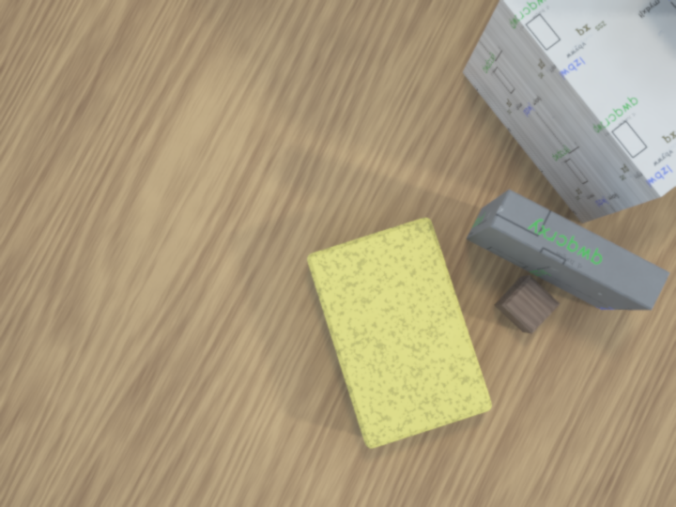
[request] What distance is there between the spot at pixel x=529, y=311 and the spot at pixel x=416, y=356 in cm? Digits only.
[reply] 5.8
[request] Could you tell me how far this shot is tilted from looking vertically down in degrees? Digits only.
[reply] 4
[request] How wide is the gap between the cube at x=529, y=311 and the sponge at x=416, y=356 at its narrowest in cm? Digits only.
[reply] 2.0
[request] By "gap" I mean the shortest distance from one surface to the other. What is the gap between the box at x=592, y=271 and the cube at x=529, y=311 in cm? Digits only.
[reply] 0.4
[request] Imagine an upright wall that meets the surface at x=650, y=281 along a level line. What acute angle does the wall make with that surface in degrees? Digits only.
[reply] 90
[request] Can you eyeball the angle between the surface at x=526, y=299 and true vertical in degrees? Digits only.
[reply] 90
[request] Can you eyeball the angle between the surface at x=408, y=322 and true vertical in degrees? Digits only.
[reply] 90
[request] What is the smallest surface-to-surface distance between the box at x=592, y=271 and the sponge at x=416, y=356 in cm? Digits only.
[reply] 1.7
